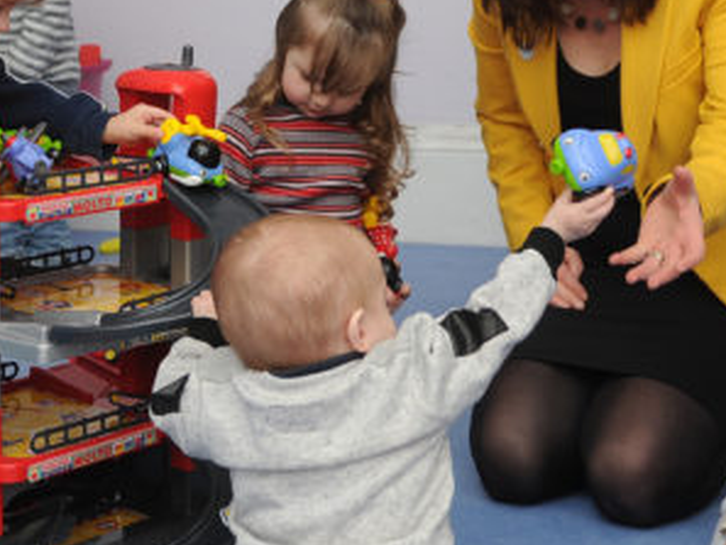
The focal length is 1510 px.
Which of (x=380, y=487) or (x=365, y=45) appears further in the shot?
(x=365, y=45)

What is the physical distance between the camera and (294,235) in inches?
54.2

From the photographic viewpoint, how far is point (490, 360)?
141cm

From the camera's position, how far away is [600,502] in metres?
1.99

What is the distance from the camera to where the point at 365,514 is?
1.38 meters

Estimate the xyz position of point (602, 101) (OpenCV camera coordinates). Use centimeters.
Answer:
(33, -24, 207)

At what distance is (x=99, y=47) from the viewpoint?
11.5 ft

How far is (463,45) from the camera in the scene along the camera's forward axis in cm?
350

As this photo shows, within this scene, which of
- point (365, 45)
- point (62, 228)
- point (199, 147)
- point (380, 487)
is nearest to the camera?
point (380, 487)

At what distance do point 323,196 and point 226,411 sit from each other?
0.85m

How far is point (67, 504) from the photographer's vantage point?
73.8 inches

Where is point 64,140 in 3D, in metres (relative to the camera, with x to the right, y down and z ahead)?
(-0.38, -0.17, 1.91)

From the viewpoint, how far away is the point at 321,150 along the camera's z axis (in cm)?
220

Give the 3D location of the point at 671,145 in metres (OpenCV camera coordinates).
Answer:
(0.42, -0.17, 2.05)

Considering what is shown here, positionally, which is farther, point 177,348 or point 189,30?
point 189,30

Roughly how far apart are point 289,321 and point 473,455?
84 centimetres

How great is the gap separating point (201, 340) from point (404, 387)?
29cm

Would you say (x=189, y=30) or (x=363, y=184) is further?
(x=189, y=30)

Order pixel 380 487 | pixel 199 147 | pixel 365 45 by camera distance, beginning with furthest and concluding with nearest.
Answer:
1. pixel 365 45
2. pixel 199 147
3. pixel 380 487

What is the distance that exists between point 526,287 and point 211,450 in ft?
1.14

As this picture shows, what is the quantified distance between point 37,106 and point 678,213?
0.80 meters

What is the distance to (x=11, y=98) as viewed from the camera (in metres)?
1.87

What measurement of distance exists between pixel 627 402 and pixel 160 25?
198 cm
